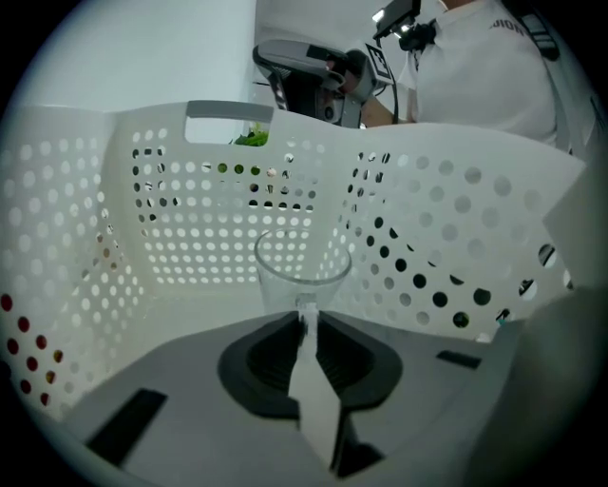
Q: If I'm looking through this camera, how far away is pixel column 302, row 346? (Unit: cm)
A: 9.5 centimetres
Q: Less than 20 centimetres between the lens and pixel column 300, row 345? (yes/no)
A: Yes
Q: What's the distance from my viewpoint to pixel column 295, row 321? (Unit: cm)
A: 9.0 centimetres
